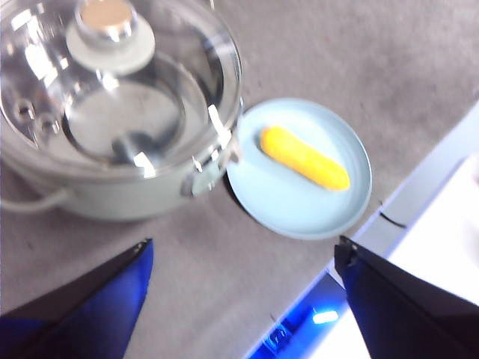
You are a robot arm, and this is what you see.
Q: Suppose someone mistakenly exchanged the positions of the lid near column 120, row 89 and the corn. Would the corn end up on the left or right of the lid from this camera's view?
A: Left.
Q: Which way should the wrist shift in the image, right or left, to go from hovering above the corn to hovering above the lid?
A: Left.
